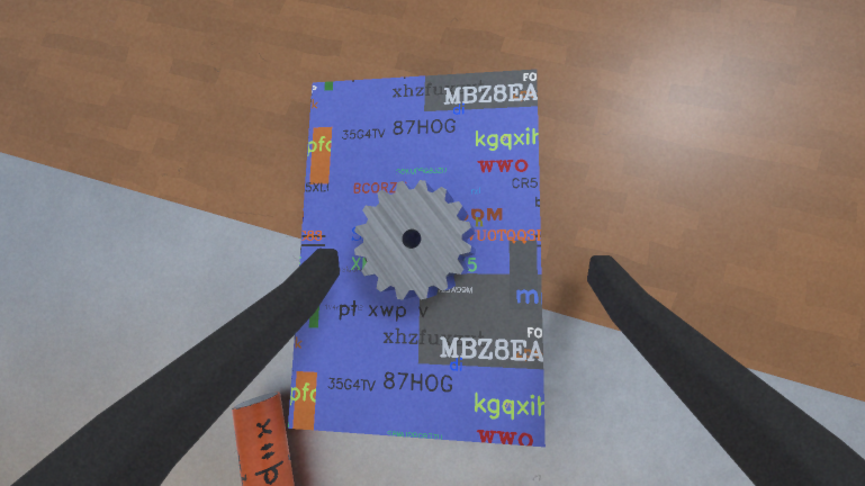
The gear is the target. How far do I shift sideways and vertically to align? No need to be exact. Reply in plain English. In the plane perpendicular to the gripper's axis, the tool must move to align with the gear by 27 millimetres left and 14 millimetres up.
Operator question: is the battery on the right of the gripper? Nope
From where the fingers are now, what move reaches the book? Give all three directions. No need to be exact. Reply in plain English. Expressed in the hand's own frame, the displacement to the book is 1 millimetre left, 34 millimetres down and 0 millimetres forward.
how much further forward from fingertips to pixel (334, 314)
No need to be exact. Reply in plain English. The approach-axis offset between the TCP and pixel (334, 314) is 10 millimetres.
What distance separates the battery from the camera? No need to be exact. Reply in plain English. The picture puts the battery at a depth of 170 millimetres.
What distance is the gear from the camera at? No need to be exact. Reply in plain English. The z-distance from the camera to the gear is 160 millimetres.
